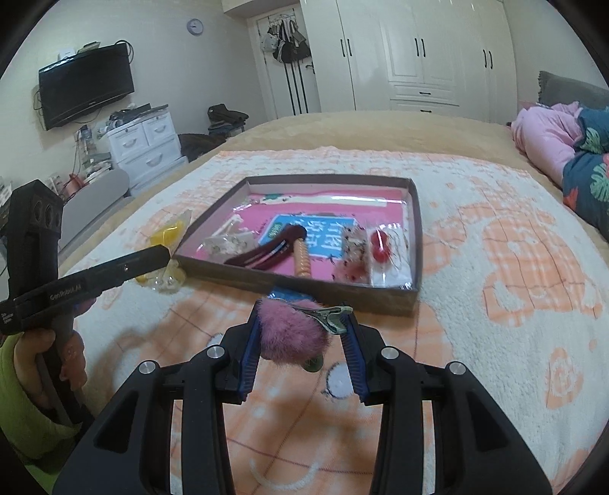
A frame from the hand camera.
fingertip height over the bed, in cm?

6.8

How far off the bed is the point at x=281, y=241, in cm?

1.7

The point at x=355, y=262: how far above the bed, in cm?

1.6

